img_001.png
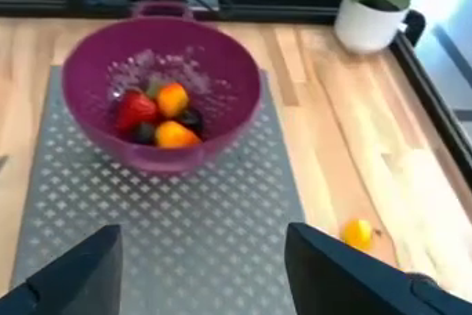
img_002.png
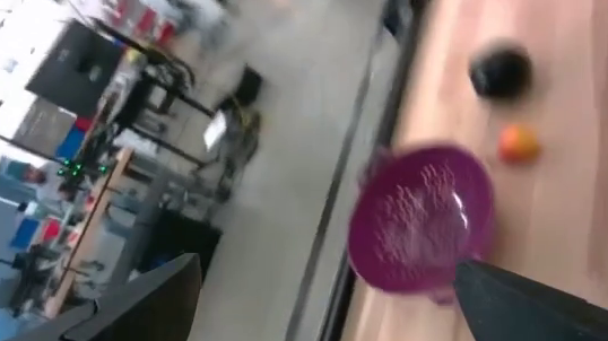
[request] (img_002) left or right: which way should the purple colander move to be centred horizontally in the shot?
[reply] Left
